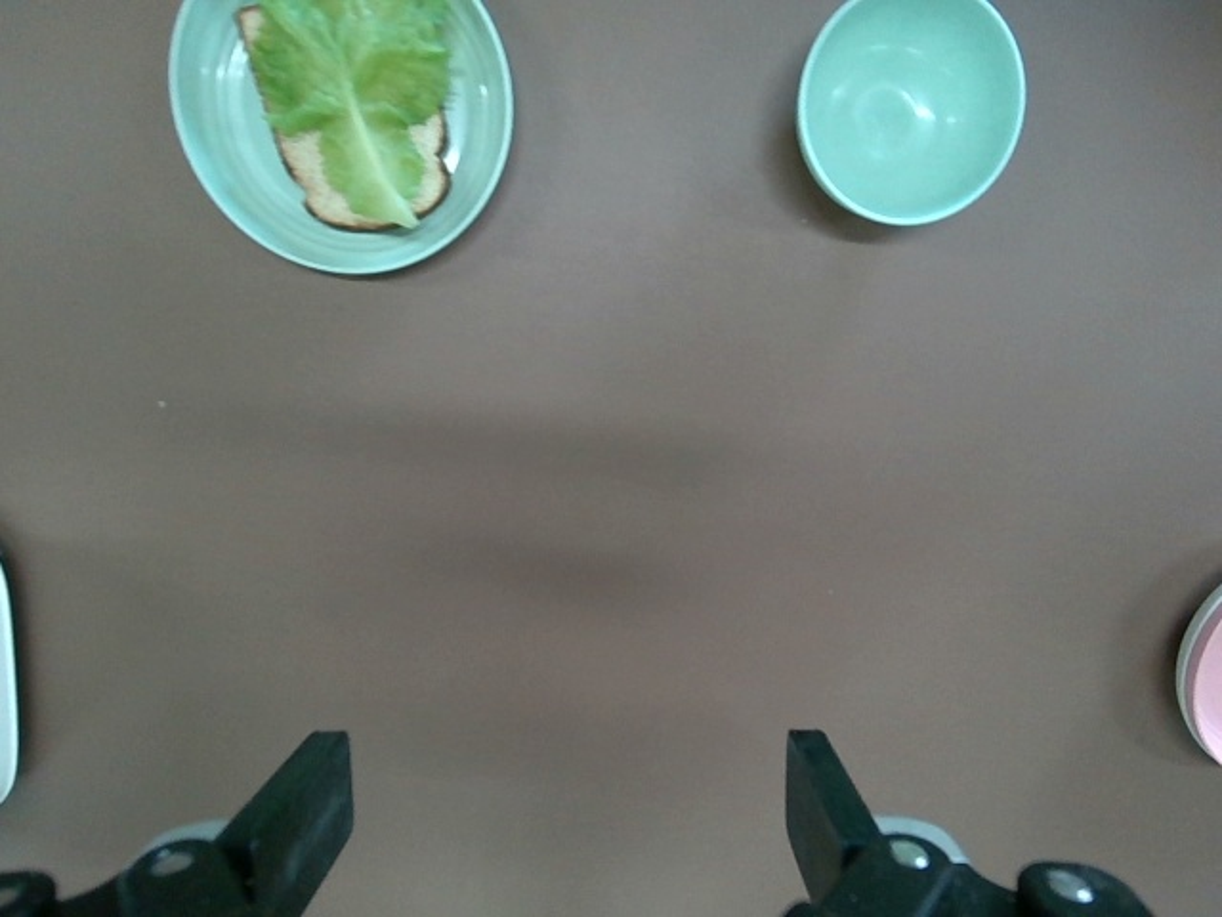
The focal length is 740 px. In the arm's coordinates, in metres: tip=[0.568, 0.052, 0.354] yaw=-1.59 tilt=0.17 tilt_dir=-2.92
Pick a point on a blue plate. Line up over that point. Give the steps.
Blue plate: pixel (226, 138)
Where the gripper would land: (580, 429)
Gap right in the picture: about -0.211 m
Gap up in the picture: about 0.188 m
Picture right, in the arm's axes = (cos(yaw), sin(yaw)) = (cos(-1.59), sin(-1.59)) = (-0.019, -1.000)
Picture up, in the arm's axes = (-sin(yaw), cos(yaw)) = (1.000, -0.019)
Move = gap right * picture right + gap up * picture up = -0.211 * (-0.019, -1.000) + 0.188 * (1.000, -0.019) = (0.192, 0.207) m
Goal = tip + move = (0.568, 0.052) + (0.192, 0.207) = (0.760, 0.259) m
Distance to move = sqrt(0.192^2 + 0.207^2) = 0.282 m
Already lined up (within 0.02 m)? 0.282 >= 0.02, so no
